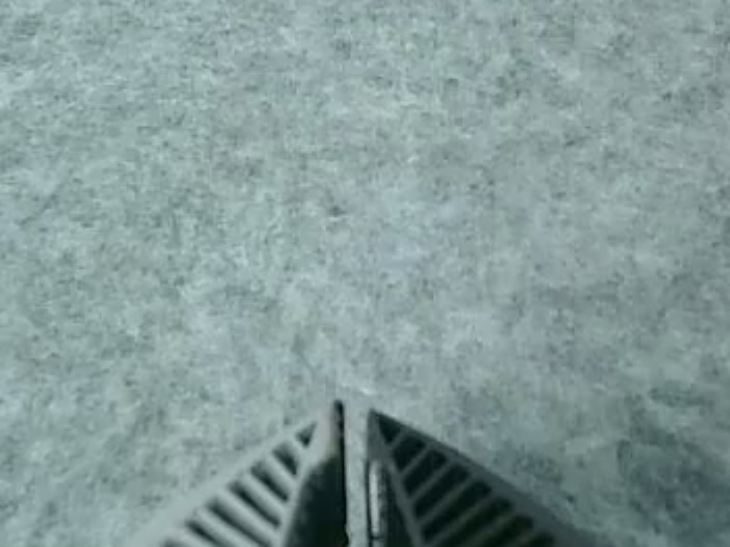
What is the depth value of the point at 565,402? [metres] Reply in plain English. -> Around 0.187 m.
What's the depth of the point at 214,293 in this frame? [metres] Reply in plain English. -> About 0.202 m from the camera.
I want to know how far the point at 30,332 is from the camera. [metres] Reply in plain English. -> Roughly 0.203 m from the viewpoint.
Tell me how far into the scene the point at 94,245 sits, measured from the camera. [metres] Reply in plain English. -> Depth: 0.209 m.
distance from camera to the point at 695,309? [metres] Reply in plain English. -> About 0.196 m from the camera.
Work out how far the point at 227,282 is from the camera's viewpoint. [metres] Reply in plain English. -> It's about 0.203 m away.
